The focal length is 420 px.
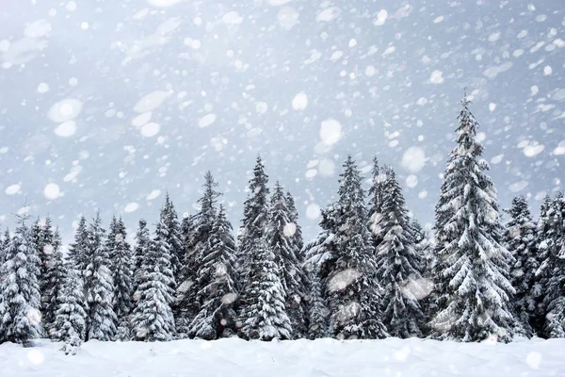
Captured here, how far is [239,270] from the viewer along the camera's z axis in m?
33.9

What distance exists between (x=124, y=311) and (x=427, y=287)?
27269mm

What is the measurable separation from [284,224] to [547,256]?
19.4 metres

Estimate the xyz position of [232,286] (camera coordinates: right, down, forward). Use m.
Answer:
(-3.63, 7.10, 30.52)

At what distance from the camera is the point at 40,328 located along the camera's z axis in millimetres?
28500

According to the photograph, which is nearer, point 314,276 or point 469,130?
point 469,130

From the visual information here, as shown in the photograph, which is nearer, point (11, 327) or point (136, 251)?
point (11, 327)

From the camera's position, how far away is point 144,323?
1204 inches

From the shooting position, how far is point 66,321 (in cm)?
3045

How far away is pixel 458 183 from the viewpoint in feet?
73.2

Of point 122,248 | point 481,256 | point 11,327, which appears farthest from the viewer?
point 122,248

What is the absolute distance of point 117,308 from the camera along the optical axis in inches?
1563

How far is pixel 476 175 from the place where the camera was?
2150 cm

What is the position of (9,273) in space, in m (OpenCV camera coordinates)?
(-17.85, 5.58, 27.70)

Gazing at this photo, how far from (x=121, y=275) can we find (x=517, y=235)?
3529cm

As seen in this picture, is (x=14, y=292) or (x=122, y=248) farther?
(x=122, y=248)

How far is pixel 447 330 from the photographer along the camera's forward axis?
881 inches

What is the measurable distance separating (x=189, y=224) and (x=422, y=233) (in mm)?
22644

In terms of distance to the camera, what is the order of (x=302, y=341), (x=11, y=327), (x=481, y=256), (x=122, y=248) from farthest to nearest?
(x=122, y=248)
(x=11, y=327)
(x=481, y=256)
(x=302, y=341)

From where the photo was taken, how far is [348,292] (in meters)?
26.1

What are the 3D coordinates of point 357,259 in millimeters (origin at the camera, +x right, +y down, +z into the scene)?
(4623, 4391, 26125)

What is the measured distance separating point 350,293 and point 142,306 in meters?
15.9

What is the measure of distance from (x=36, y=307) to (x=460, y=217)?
27.4 metres
